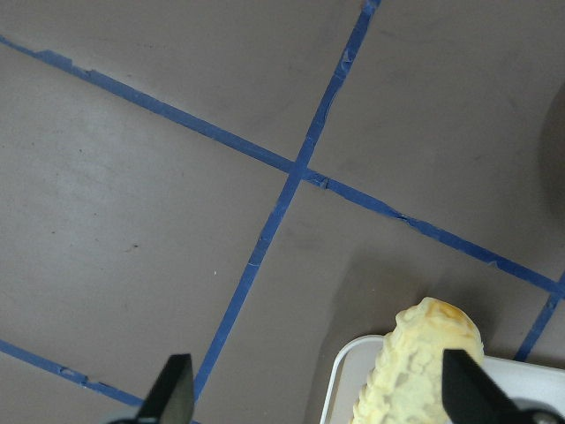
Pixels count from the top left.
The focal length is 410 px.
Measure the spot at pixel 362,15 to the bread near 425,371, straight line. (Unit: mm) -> 261 mm
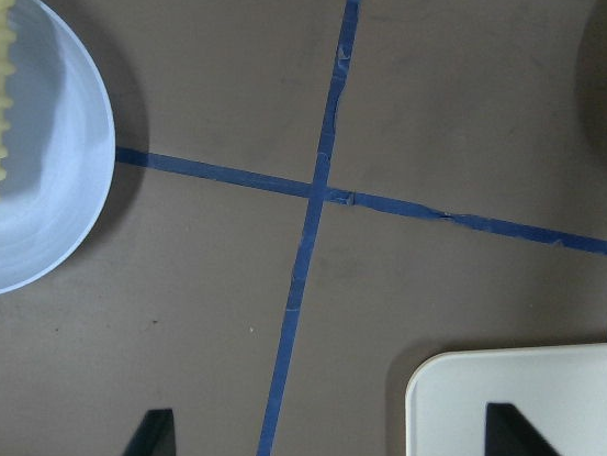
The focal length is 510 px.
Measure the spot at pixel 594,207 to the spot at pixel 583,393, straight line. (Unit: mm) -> 138 mm
